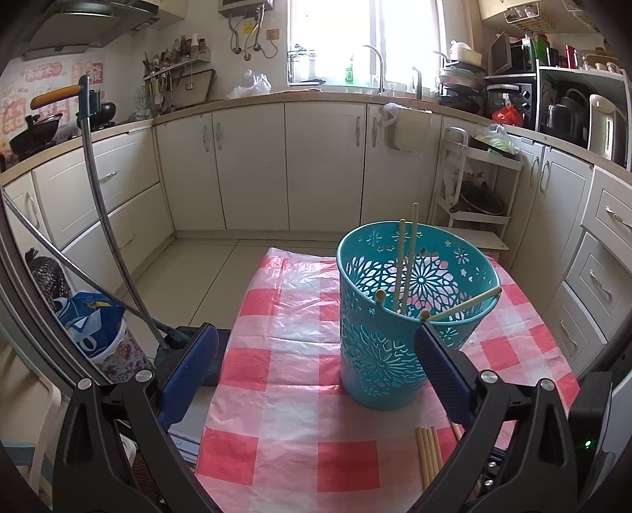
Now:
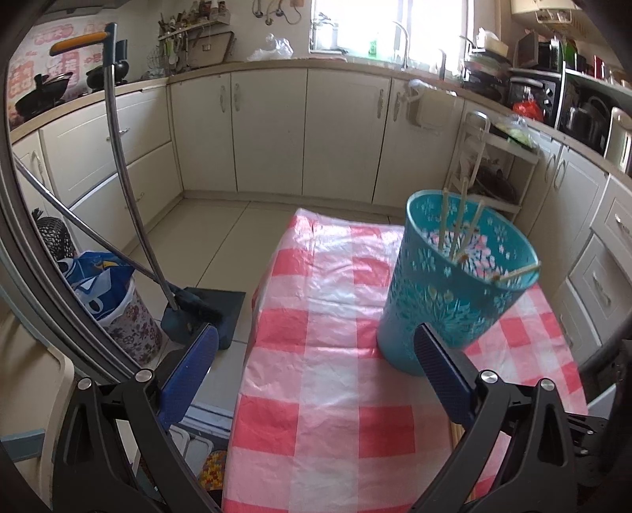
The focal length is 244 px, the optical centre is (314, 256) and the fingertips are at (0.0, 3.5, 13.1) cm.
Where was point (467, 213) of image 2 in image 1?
[422, 238]
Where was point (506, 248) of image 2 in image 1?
[468, 270]
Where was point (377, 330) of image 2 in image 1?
[340, 366]
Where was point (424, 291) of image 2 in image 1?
[359, 331]
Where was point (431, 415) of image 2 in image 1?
[397, 449]
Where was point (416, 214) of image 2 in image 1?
[358, 248]
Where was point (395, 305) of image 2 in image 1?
[343, 344]
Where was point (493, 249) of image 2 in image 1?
[455, 273]
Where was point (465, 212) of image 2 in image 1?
[419, 237]
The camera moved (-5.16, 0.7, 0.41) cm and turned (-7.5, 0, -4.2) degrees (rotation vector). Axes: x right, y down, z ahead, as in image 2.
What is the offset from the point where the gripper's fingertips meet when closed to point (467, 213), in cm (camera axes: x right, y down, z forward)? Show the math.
Same point in image 1: (422, 238)
Lens distortion: too large to triangulate
Estimated depth ~ 21.8 cm
Right of the camera ~ 16.2 cm
Down from the camera ~ -4.5 cm
Offset = (right, down, depth) - fingertips = (16.2, -4.5, 21.8) - (0.0, 3.5, 13.1) = (16.2, -8.0, 8.7) cm
Between the fingers? no
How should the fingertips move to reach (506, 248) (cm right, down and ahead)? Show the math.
Same point in image 1: (468, 270)
Lens distortion: too large to triangulate
Estimated depth ~ 18.9 cm
Right of the camera ~ 19.3 cm
Down from the camera ~ -0.8 cm
Offset = (right, down, depth) - fingertips = (19.3, -0.8, 18.9) - (0.0, 3.5, 13.1) = (19.3, -4.3, 5.8) cm
Between the fingers? no
